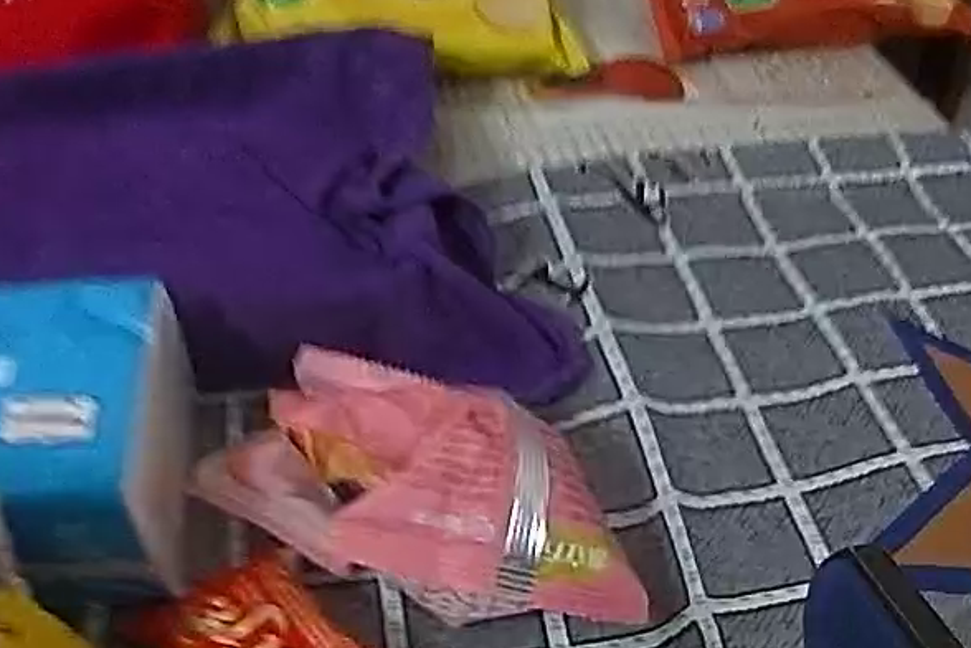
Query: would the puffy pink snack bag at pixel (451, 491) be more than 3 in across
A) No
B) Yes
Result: A)
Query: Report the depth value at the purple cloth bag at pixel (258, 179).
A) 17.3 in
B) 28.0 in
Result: A)
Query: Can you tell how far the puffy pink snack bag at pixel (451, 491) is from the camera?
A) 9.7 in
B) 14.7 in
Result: A)
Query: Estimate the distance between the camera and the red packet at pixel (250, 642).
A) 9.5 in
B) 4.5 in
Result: A)
